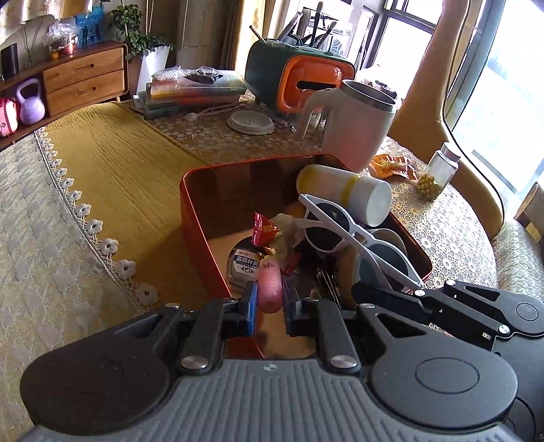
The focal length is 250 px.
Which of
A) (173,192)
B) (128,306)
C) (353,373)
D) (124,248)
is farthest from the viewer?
(173,192)

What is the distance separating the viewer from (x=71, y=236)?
21.3cm

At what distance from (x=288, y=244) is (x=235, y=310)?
0.459 feet

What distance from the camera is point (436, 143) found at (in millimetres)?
783

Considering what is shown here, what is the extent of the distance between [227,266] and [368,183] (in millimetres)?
145

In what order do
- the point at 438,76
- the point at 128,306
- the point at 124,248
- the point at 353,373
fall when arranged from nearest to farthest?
the point at 353,373 → the point at 128,306 → the point at 124,248 → the point at 438,76

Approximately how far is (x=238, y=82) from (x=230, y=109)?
0.206ft

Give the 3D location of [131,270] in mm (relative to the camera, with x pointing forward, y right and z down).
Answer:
(207, -127, 40)

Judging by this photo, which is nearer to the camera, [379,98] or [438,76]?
[379,98]

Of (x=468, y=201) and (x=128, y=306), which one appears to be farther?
(x=468, y=201)

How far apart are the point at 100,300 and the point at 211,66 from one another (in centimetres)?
167.4

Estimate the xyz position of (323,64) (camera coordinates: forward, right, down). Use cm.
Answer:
(40.2, 10.2, -30.6)

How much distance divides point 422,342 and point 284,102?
0.45m

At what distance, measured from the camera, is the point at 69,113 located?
1.00 meters

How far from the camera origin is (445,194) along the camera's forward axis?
0.43m

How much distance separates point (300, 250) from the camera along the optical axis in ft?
0.80

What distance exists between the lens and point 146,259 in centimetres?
21.9

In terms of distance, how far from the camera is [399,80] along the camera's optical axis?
215.1 centimetres

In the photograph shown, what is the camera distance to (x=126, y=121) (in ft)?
1.24

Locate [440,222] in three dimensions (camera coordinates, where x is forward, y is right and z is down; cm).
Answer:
(36.1, 29.1, -0.7)

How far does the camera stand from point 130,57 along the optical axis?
1.04 metres

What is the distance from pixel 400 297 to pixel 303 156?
0.19 meters

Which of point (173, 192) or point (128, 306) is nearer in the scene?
point (128, 306)
